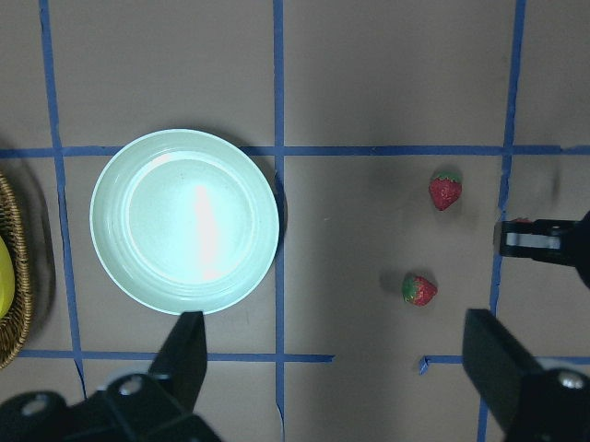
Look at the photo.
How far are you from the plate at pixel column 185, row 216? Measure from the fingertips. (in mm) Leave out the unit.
338
